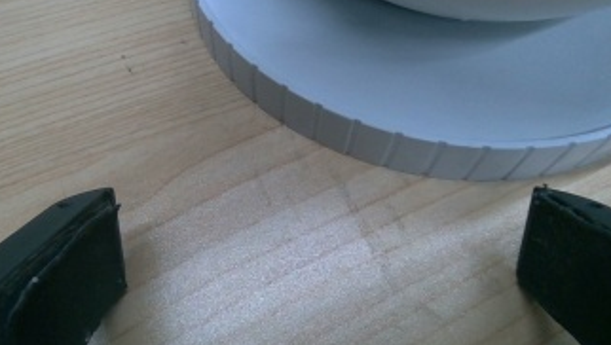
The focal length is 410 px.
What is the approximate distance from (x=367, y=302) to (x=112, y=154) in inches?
3.81

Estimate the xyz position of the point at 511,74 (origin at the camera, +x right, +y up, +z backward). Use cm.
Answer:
(6.9, 3.3, -14.4)

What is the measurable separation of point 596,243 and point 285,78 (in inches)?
3.78

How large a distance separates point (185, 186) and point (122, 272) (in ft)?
0.146

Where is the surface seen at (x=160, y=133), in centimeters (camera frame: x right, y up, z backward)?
(-5.2, 1.4, -14.3)

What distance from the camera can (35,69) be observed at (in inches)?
6.08

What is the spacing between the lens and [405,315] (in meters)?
0.118

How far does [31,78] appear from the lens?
152 mm

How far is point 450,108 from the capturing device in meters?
0.136

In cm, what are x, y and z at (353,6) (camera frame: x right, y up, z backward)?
(1.7, 6.1, -15.4)

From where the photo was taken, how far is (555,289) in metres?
0.090

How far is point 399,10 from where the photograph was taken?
0.155m

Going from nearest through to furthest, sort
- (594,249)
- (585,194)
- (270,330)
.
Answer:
1. (594,249)
2. (270,330)
3. (585,194)

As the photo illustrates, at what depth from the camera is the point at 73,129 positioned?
5.59 inches

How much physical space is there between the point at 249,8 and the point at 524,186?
0.373 feet

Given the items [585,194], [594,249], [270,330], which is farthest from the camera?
[585,194]

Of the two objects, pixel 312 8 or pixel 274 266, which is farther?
pixel 312 8

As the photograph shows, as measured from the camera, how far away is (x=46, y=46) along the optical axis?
0.161 metres

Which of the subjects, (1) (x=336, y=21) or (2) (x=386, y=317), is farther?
(1) (x=336, y=21)

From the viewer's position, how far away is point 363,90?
13.8cm

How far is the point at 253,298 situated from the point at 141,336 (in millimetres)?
33

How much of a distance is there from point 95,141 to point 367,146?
9.4 cm
